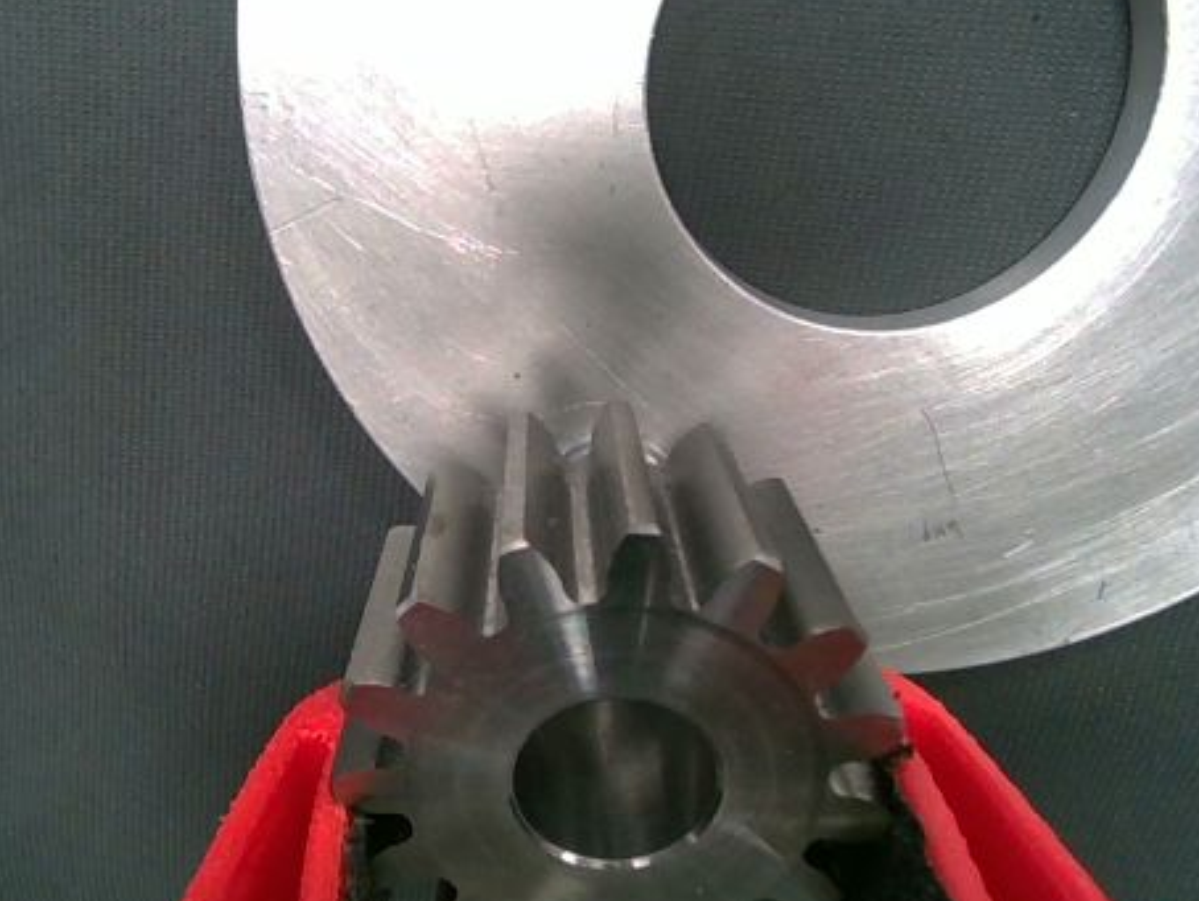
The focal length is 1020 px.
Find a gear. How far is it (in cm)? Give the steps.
Pixel: (616, 696)
Edge pixels: (408, 822), (829, 575)
Apparent span = sqrt((829 - 408)^2 + (822 - 575)^2) = 488 px
Real span: about 3.6 cm
Distance from the camera = focal length * real span / apparent span = 1020 * 3.6 / 488 = 7.5 cm
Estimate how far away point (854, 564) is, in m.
0.12
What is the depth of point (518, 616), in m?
0.07
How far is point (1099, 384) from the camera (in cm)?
10.8
